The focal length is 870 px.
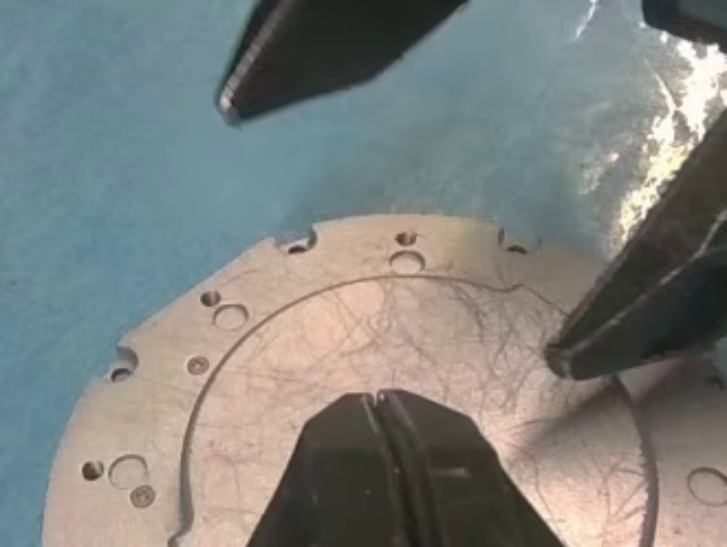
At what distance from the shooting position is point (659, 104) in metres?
0.227

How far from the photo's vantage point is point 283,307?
0.130 meters

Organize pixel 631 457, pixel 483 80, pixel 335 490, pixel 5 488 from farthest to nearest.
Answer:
pixel 483 80 > pixel 5 488 > pixel 631 457 > pixel 335 490

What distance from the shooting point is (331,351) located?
12.4cm

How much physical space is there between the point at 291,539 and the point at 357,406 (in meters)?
0.022

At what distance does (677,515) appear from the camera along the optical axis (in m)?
0.107

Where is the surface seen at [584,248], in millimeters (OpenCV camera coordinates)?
(48, -5, 194)

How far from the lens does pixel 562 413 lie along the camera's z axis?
0.115m

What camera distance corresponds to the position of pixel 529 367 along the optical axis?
0.395 feet

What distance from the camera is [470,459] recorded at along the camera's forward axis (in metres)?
0.076

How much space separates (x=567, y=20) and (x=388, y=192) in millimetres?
86

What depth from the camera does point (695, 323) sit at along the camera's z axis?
0.340 ft

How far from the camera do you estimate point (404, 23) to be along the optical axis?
147mm

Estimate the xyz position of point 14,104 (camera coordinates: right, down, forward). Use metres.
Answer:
(-0.099, -0.048, 0.241)

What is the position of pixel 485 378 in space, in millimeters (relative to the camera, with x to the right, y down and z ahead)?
(17, 15, 119)

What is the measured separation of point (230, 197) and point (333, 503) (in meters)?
0.147

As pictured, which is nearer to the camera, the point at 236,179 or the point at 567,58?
the point at 236,179

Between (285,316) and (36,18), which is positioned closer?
(285,316)

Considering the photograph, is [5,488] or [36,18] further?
[36,18]

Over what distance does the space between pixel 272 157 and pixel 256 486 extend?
126 mm

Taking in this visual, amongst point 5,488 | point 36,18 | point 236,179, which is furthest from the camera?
point 36,18

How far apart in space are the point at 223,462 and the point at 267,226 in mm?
99

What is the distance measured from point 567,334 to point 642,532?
0.025 m
